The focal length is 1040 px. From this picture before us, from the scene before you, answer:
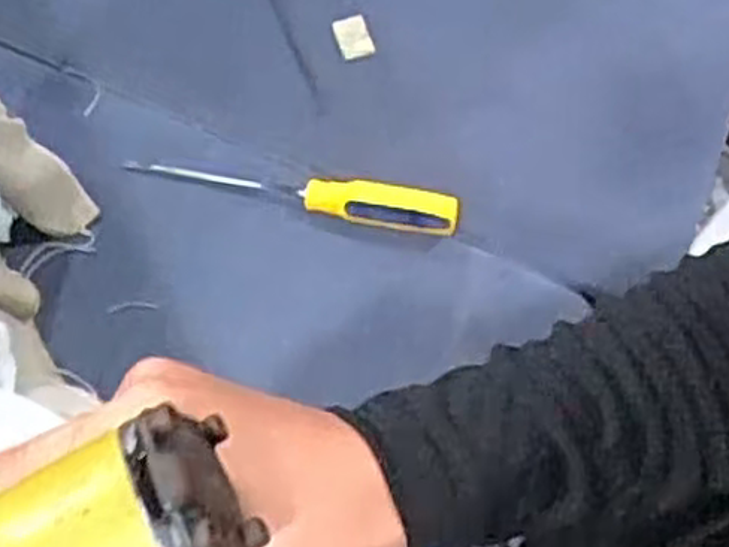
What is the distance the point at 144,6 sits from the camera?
0.806 metres

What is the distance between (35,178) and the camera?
733mm

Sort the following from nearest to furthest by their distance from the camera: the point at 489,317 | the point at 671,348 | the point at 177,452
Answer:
1. the point at 177,452
2. the point at 671,348
3. the point at 489,317

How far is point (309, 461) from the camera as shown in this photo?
0.327 metres

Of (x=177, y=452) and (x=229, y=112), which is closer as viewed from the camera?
(x=177, y=452)

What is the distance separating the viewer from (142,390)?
0.318m

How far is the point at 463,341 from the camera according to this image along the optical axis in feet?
2.428

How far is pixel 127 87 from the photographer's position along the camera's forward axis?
0.793 metres

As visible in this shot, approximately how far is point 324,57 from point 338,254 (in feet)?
0.517

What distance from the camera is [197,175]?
2.562 ft

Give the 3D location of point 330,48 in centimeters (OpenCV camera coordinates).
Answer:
(-2.7, -17.7, 80.0)

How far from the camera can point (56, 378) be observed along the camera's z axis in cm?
72.1

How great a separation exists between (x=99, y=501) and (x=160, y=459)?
19 millimetres

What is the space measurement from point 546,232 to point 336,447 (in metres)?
0.467

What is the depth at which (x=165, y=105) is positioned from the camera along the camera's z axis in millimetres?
786

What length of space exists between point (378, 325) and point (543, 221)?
146 millimetres

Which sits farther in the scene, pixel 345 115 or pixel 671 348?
pixel 345 115

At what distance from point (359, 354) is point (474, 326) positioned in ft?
0.274

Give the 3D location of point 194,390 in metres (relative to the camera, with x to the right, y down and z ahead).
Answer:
(-0.054, 0.037, 0.329)

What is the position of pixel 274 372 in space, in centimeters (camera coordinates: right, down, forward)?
(-6.5, 6.9, 73.9)

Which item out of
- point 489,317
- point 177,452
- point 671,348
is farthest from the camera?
point 489,317

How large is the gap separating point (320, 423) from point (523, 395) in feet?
0.249
